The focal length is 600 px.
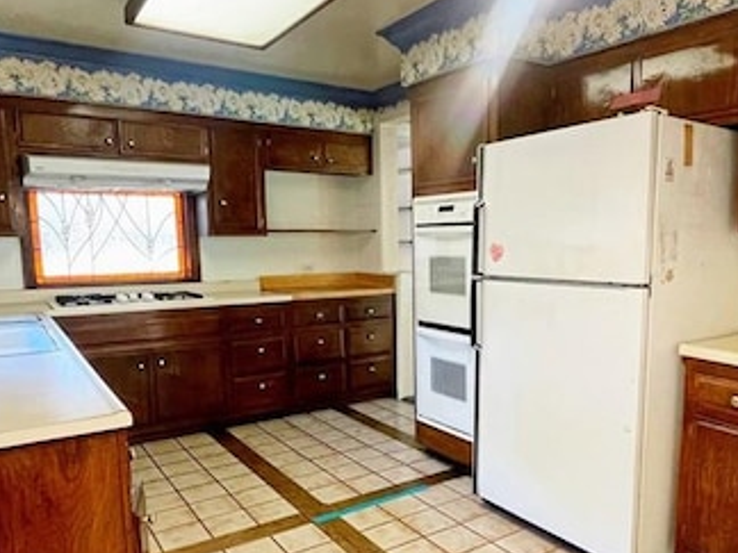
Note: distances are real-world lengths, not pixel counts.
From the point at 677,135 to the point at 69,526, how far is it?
2.19 metres

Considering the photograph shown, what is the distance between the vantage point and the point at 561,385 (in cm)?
237

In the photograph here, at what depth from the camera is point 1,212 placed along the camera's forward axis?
3.82m

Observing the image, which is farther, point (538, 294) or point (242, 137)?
point (242, 137)

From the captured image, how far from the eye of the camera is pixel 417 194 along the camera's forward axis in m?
3.42

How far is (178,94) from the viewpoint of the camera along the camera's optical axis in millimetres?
4263

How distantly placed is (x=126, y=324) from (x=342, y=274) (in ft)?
6.19

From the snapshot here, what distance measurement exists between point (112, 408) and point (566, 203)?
68.3 inches

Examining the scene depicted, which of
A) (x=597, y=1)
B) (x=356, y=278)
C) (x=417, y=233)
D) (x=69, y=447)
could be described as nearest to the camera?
(x=69, y=447)

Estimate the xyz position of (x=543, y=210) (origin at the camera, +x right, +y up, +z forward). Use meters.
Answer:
(0.72, 0.26, 2.43)

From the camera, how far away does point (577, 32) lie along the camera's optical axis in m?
2.88

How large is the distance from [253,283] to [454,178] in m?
2.24

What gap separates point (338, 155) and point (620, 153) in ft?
9.85

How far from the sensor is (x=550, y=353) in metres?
2.42

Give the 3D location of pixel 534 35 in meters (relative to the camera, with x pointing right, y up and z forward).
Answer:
(0.84, 1.18, 3.02)

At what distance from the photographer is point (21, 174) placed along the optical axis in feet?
12.6

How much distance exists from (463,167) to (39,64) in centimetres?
263

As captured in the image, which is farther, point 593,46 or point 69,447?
point 593,46

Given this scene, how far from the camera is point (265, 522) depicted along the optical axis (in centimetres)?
277

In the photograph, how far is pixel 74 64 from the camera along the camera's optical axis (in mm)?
3941

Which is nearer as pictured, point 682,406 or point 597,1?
point 682,406

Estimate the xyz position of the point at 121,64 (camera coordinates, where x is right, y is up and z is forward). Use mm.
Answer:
(-1524, 1310, 4066)

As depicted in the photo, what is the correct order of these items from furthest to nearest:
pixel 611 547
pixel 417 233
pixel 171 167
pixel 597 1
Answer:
pixel 171 167, pixel 417 233, pixel 597 1, pixel 611 547
